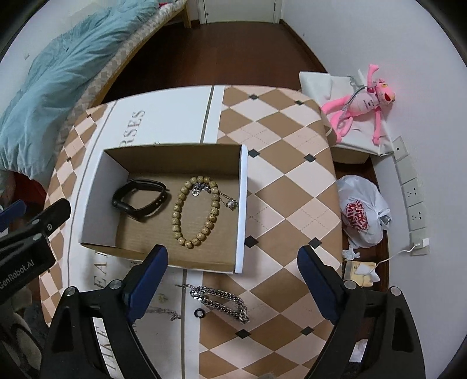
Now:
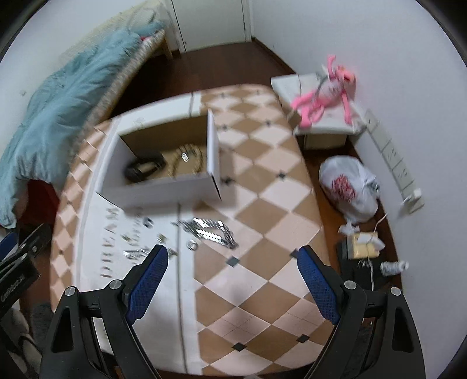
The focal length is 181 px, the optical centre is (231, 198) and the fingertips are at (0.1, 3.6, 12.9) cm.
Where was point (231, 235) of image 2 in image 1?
[245, 310]
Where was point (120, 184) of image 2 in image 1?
[106, 223]
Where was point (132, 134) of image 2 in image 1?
[126, 149]
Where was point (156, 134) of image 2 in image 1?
[159, 154]
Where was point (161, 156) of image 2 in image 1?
[163, 186]
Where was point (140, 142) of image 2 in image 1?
[135, 159]
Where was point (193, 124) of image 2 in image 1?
[215, 153]
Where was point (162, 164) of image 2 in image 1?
[164, 198]
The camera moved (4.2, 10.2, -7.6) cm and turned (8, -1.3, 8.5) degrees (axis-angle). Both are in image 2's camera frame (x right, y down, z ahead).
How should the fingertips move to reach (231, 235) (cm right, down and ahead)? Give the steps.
In image 1: (245, 310)
Lens distortion: too large to triangulate
Estimated depth ≈ 23.9 cm
Right of the camera = (x − centre x) × depth / focal length = (231 − 231) × 23.9 / 181 = 0.0 cm
Down from the camera = (y − centre y) × depth / focal length = (235 − 198) × 23.9 / 181 = 4.9 cm
Offset = (right, down, depth) − fingertips = (0.0, 4.9, 23.9) − (0.1, 3.6, 12.9) = (-0.1, 1.3, 11.0) cm
If I closed now, would that point be between the fingertips? no
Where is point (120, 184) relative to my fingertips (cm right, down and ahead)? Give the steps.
In image 1: (106, 223)
Lens distortion: too large to triangulate
Estimated depth ≈ 26.7 cm
Right of the camera ≈ -19.2 cm
Down from the camera ≈ -2.4 cm
Offset = (right, down, depth) − fingertips = (-19.2, -2.4, 26.7) − (0.1, 3.6, 12.9) = (-19.3, -6.0, 13.8) cm
If I closed now, would that point be between the fingertips? no
